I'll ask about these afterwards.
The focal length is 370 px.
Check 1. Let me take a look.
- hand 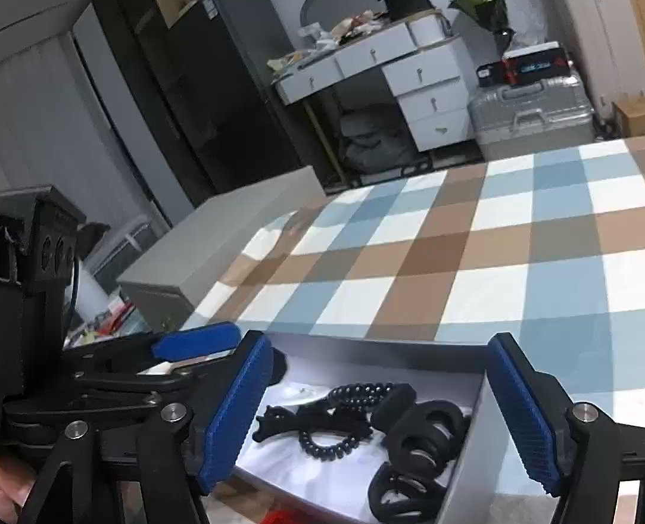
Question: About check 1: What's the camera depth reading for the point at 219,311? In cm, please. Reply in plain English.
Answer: 47.5 cm, roughly.

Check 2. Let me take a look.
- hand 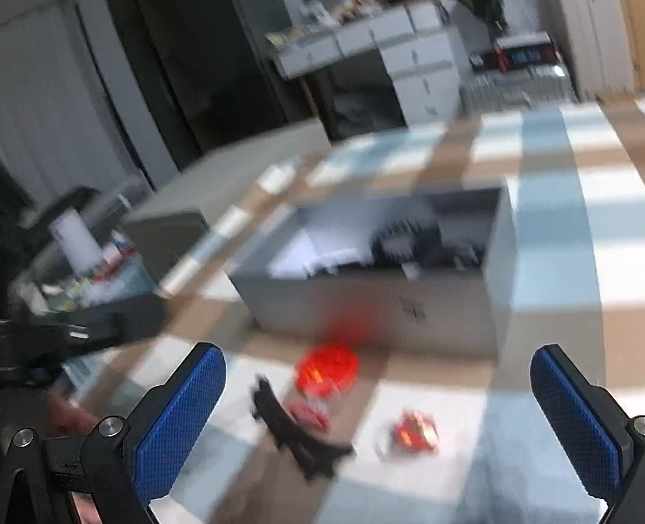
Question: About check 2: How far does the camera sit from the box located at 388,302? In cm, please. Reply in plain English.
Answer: The box located at 388,302 sits about 19.4 cm away.

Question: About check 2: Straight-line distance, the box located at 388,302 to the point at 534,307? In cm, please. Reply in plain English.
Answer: Straight line: 9.5 cm.

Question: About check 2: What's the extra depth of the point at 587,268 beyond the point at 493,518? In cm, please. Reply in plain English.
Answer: Estimated 8.3 cm.

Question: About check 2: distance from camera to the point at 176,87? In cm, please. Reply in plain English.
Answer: 232.3 cm or so.

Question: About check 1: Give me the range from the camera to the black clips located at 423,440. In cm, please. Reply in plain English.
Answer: About 16.4 cm from the camera.

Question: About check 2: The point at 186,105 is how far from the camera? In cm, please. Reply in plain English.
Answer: The depth is 238.7 cm.

